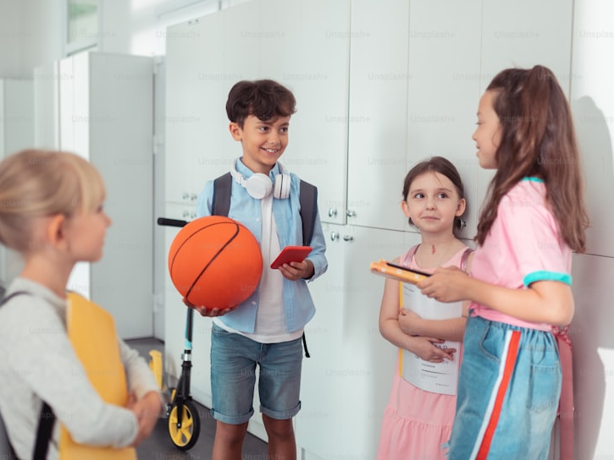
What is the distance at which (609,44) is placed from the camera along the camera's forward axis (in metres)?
1.72

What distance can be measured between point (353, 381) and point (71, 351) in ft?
5.38

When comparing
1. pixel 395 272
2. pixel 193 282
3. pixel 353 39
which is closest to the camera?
pixel 395 272

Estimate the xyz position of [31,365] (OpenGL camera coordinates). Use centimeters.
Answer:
(-45, -22, -111)

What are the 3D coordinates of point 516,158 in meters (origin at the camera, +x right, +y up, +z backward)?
(0.49, 0.17, -1.56)

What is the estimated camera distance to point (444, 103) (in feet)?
7.06

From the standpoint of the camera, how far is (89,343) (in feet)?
3.83

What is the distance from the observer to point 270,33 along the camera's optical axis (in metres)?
2.95

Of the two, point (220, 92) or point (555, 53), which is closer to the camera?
point (555, 53)

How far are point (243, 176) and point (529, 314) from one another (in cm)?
105

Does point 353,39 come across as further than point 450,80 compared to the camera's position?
Yes

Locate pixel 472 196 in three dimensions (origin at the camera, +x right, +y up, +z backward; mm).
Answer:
(511, 104, -2072)

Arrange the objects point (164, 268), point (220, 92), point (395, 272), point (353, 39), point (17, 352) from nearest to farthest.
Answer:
point (17, 352) < point (395, 272) < point (353, 39) < point (220, 92) < point (164, 268)

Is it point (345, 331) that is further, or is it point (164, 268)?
point (164, 268)

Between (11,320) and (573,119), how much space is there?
4.81ft

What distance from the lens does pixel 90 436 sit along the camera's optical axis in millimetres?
1112

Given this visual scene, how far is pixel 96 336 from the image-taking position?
1.19m

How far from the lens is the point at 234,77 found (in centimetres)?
322

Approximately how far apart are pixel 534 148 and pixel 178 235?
1.13 metres

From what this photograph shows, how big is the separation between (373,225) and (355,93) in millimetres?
508

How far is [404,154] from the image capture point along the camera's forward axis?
2.32m

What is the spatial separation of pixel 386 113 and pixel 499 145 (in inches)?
33.3

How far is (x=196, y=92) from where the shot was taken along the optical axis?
3.56 meters
